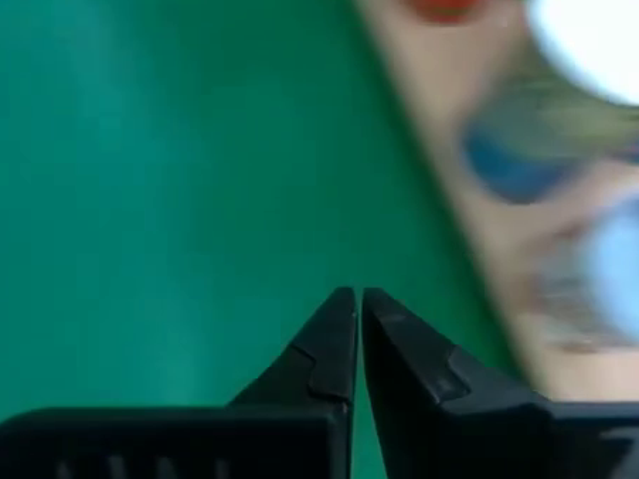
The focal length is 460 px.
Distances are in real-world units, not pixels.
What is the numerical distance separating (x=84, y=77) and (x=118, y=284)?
13.4 centimetres

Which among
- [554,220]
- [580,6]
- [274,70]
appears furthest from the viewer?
[274,70]

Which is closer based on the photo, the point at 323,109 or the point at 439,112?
the point at 439,112

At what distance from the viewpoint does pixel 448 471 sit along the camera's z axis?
2.28 inches

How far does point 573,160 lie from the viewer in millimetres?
191

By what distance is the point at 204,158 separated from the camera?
0.280m

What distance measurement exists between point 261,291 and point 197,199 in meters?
0.066

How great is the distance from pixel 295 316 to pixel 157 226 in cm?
9.4

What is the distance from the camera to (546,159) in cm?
19.7

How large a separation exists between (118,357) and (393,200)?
0.178 m

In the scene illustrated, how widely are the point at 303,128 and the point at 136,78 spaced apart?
10.9 centimetres

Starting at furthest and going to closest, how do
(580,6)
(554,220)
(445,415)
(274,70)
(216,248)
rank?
(274,70), (216,248), (554,220), (580,6), (445,415)

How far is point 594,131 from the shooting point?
17.0 centimetres

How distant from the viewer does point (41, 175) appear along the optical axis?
0.883ft

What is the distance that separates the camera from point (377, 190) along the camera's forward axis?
0.284 m

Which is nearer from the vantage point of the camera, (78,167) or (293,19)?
(78,167)

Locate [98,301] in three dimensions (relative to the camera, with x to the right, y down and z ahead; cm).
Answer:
(-12.0, 3.4, 25.4)

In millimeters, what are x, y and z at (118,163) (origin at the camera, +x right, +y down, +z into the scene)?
(-119, -45, 275)

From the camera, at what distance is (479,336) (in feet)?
0.877

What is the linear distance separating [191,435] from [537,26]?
18.0 cm

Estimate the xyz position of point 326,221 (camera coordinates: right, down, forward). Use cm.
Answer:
(0.4, -1.1, 27.6)

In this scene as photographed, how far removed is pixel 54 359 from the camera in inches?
9.60
